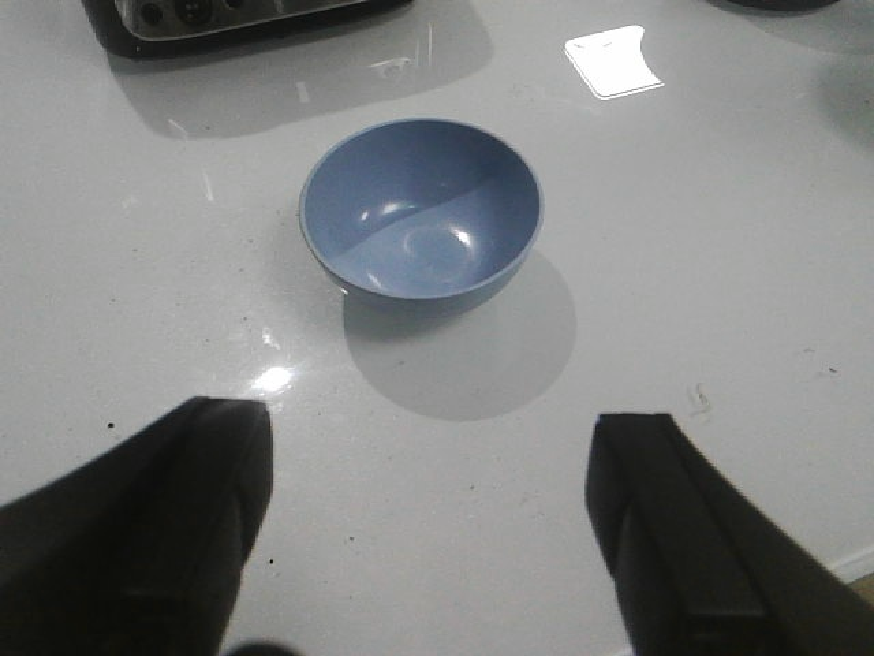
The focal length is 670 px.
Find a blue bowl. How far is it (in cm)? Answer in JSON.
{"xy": [419, 211], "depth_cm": 43.2}
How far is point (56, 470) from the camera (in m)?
0.342
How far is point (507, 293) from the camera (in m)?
0.401
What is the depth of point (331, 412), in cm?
35.8
